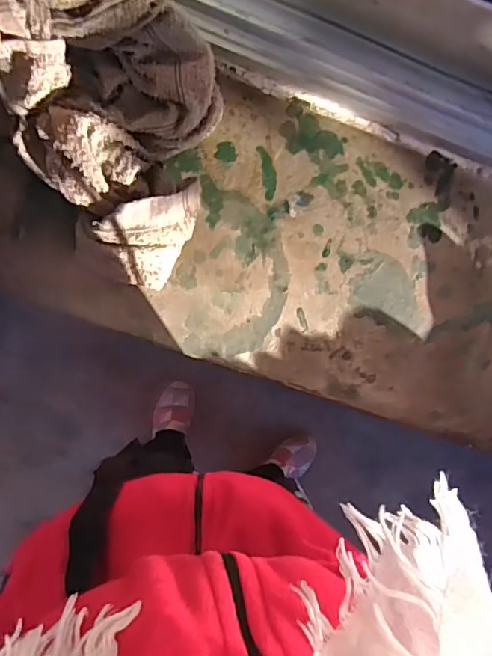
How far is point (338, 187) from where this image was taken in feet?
1.243

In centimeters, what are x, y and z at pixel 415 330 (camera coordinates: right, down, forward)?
(12.8, 0.2, 38.5)

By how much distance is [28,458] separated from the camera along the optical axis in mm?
1309

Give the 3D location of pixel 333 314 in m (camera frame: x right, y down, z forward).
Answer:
(0.066, -0.010, 0.382)

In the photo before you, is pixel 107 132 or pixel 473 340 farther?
pixel 473 340

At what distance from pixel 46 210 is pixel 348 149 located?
0.216 m

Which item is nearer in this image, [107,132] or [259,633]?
[259,633]

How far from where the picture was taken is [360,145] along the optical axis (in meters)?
0.378

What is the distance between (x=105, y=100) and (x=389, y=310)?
241 millimetres

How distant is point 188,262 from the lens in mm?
374

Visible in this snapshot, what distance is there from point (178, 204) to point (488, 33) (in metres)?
0.217

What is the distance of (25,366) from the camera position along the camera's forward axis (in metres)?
1.301

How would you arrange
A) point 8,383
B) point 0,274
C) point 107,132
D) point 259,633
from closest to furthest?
point 259,633
point 107,132
point 0,274
point 8,383

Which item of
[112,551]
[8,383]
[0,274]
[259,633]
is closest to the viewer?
[259,633]

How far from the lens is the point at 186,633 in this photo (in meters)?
0.234

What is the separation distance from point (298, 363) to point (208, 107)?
0.608 ft

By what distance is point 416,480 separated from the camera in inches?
50.93

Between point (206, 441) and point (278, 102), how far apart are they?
3.888 feet

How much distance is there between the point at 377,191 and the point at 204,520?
309 mm

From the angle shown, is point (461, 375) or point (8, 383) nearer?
point (461, 375)

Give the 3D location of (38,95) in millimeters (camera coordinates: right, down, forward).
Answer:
(-125, -142, 330)

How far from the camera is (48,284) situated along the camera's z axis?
14.54 inches

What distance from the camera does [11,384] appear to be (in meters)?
1.297
